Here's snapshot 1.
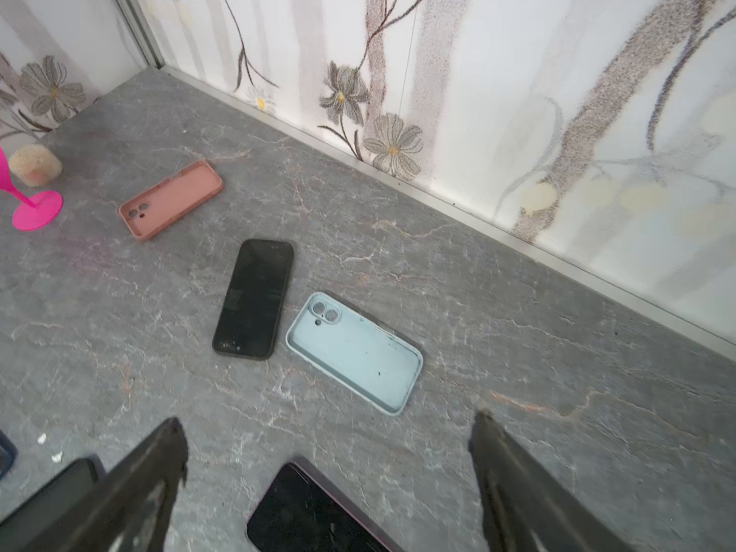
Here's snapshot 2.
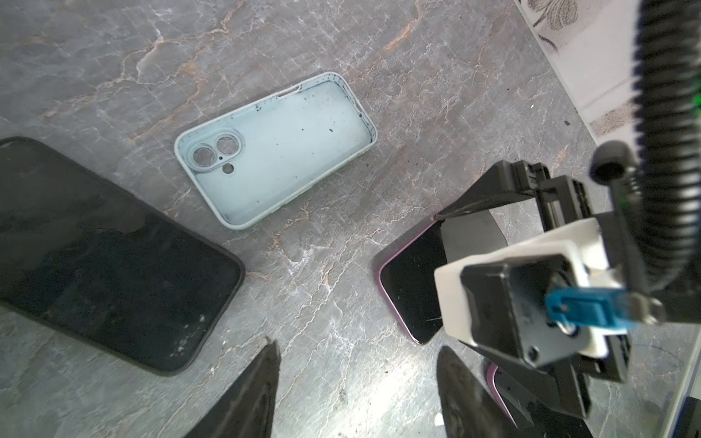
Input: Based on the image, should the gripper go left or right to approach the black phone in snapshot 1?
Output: left
